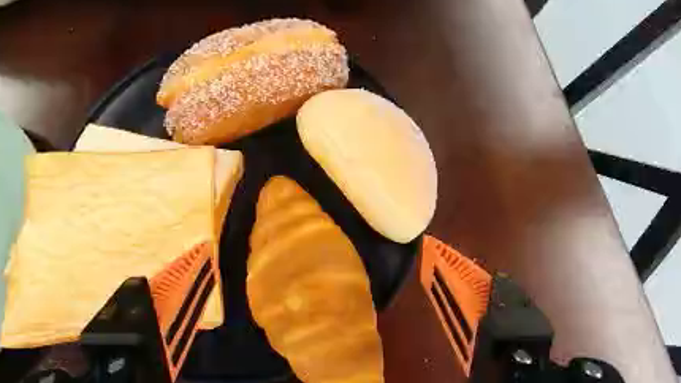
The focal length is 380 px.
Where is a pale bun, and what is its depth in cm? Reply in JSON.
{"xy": [363, 140], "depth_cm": 22.7}
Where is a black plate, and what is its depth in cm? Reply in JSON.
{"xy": [230, 356], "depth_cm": 22.7}
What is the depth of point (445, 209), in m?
0.268
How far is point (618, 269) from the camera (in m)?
0.252
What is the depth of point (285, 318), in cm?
19.6
